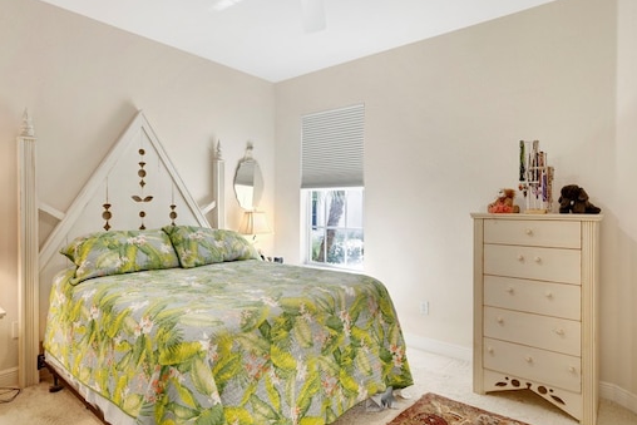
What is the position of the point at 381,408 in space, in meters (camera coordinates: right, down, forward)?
(0.39, 1.20, 2.33)

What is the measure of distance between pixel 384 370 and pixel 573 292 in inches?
46.7

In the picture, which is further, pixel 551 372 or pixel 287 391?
pixel 551 372

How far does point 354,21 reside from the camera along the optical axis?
310cm

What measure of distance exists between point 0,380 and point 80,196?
134 centimetres

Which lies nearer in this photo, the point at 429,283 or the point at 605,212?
the point at 605,212

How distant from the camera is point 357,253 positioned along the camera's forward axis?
4039mm

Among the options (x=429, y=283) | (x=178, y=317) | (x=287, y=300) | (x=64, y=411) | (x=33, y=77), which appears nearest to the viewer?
(x=178, y=317)

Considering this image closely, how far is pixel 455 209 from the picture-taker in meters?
3.22

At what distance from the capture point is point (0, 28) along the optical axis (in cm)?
264

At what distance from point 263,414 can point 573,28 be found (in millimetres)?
3113

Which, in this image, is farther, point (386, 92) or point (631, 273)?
point (386, 92)

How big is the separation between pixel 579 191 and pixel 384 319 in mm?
1458

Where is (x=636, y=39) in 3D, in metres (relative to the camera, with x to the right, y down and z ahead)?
(1.90, -1.03, 2.34)

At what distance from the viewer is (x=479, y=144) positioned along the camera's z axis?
3119 millimetres

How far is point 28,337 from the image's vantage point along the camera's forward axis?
2591 mm

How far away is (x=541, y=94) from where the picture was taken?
2.84 metres

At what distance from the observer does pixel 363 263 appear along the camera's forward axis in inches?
152

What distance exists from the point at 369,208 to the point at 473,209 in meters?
1.00

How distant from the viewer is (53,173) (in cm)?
287

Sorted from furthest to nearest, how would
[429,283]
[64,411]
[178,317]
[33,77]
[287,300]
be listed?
[429,283]
[33,77]
[64,411]
[287,300]
[178,317]

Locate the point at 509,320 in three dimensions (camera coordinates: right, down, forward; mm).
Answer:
(1222, 691, 2451)

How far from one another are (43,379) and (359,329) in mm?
2283
